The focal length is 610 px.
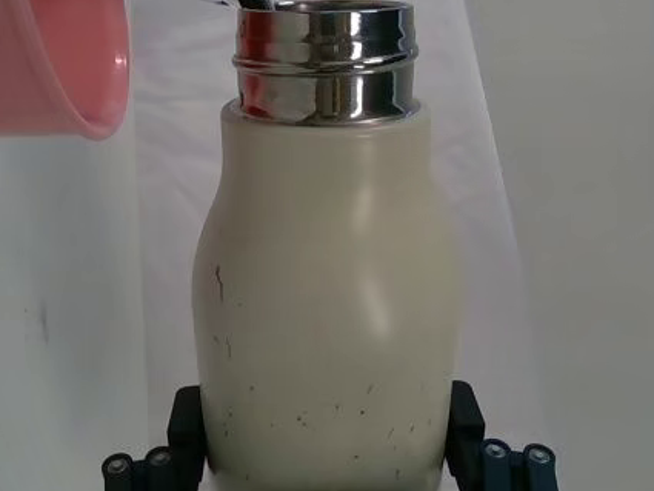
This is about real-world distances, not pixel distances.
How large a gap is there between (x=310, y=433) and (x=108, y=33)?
11.3 cm

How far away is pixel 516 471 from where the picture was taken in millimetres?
150

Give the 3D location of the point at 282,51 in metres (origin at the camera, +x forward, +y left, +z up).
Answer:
(0.117, 0.009, 0.038)

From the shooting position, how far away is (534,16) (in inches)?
31.77

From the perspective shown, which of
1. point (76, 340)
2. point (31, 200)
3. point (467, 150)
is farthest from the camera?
point (467, 150)

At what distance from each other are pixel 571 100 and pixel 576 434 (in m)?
0.413

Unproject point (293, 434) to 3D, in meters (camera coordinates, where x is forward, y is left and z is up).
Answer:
(0.143, 0.008, -0.044)

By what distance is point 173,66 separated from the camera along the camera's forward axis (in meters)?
0.547

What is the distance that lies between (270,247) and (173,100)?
453 millimetres

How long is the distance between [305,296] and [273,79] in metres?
0.045

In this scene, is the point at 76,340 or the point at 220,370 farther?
the point at 76,340

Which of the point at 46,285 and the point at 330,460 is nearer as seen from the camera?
the point at 330,460

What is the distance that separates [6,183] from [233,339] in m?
0.169

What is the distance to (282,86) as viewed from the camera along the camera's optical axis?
0.119 m

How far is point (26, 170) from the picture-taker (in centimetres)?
27.2

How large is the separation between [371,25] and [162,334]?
41.6 centimetres

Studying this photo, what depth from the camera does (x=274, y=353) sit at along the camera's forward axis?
5.31 inches

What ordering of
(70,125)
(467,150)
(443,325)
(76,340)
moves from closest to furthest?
(70,125), (443,325), (76,340), (467,150)

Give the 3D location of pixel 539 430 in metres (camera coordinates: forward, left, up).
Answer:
(0.488, -0.165, -0.143)

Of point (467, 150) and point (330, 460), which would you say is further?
point (467, 150)

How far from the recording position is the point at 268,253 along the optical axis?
0.421 feet

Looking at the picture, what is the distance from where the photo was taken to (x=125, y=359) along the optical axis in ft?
1.280

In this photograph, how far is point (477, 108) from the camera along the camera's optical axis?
1.798ft
